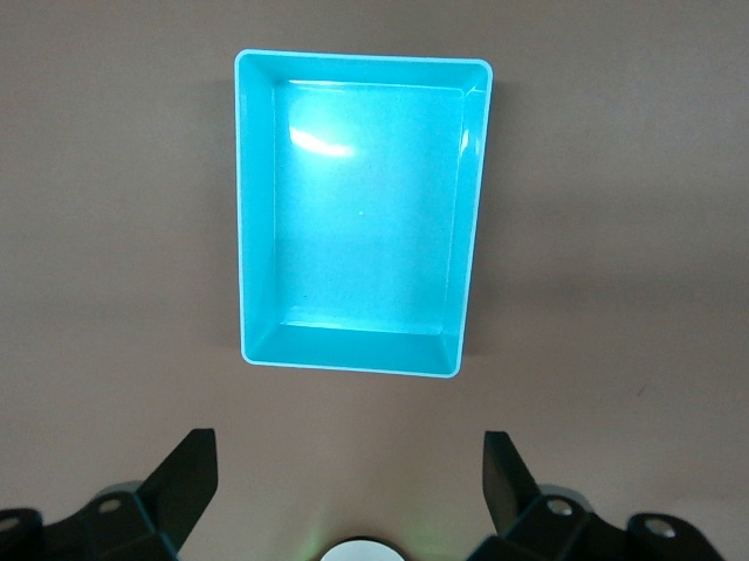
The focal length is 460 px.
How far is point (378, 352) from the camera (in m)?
0.540
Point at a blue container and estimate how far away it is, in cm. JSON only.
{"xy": [362, 210], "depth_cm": 55.4}
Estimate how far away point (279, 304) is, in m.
0.588
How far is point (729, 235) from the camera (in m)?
0.543
